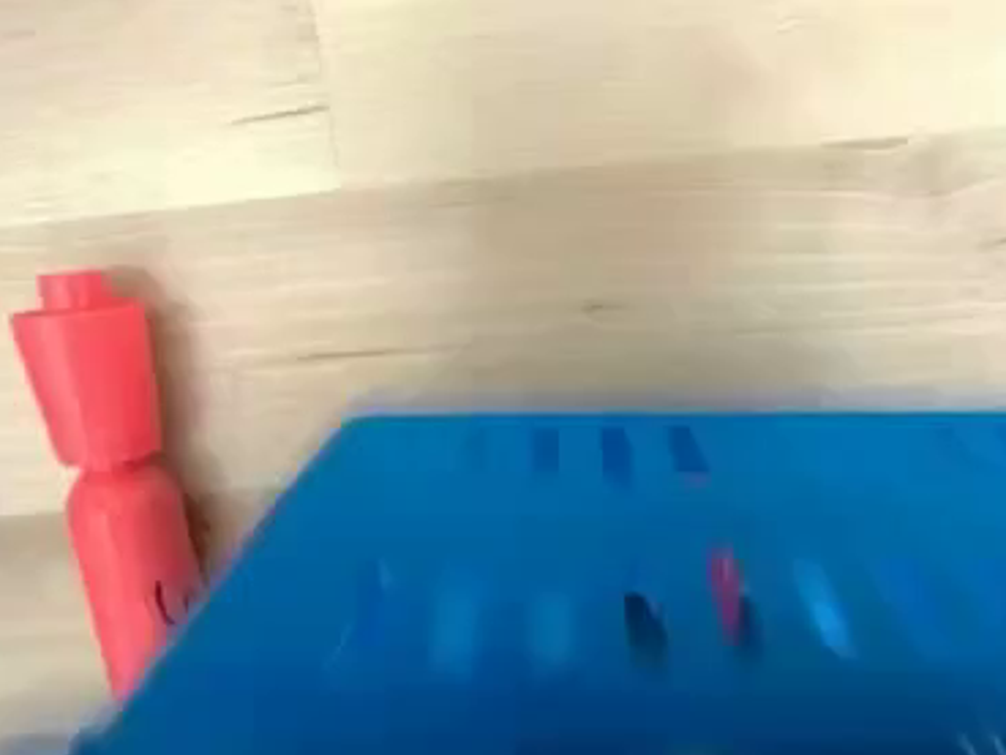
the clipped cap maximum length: 2.9 centimeters
